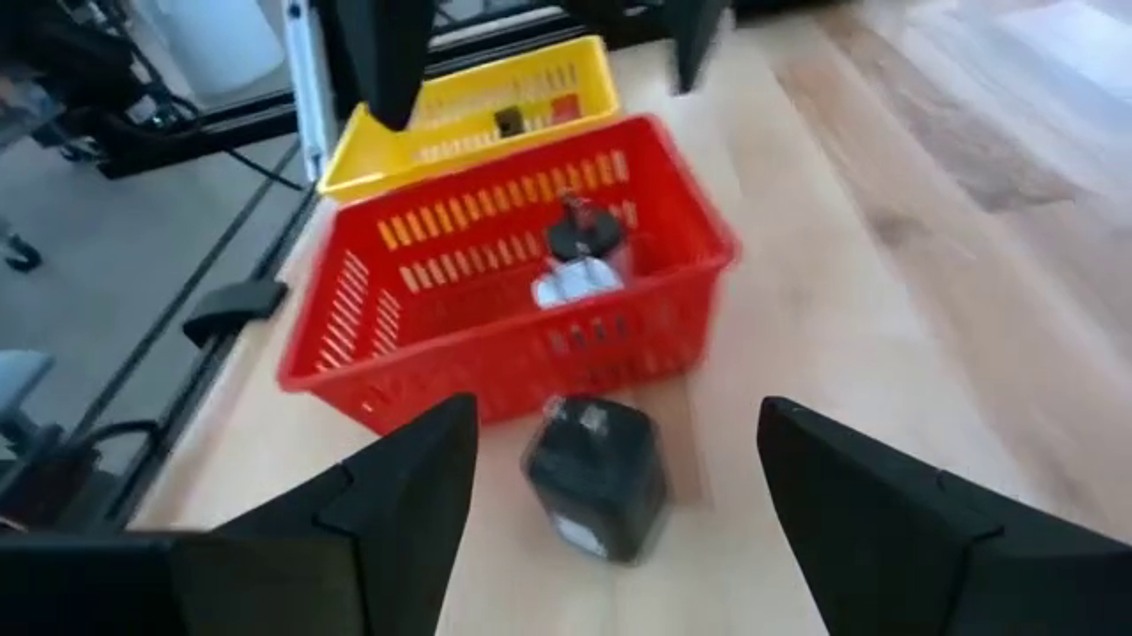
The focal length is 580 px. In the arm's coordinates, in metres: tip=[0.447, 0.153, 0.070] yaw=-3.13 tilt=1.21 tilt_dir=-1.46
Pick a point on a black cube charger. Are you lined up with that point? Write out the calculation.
Black cube charger: pixel (598, 469)
Spot straight below the gripper: (684, 595)
Error right in the image ≈ -0.015 m
Error up in the image ≈ 0.019 m
Image right, in the arm's axes = (cos(yaw), sin(yaw)) = (cos(-3.13), sin(-3.13)) = (-1.000, -0.012)
Image up, in the arm's axes = (-sin(yaw), cos(yaw)) = (0.012, -1.000)
Move = error right × image right + error up × image up = -0.015 × (-1.000, -0.012) + 0.019 × (0.012, -1.000) = (0.015, -0.019) m
New position = tip + move = (0.447, 0.153) + (0.015, -0.019) = (0.462, 0.134) m
Distance to move = √(0.015² + (-0.019)²) = 0.024 m
Lined up (within 0.02 m)? 0.024 ≥ 0.02, so no
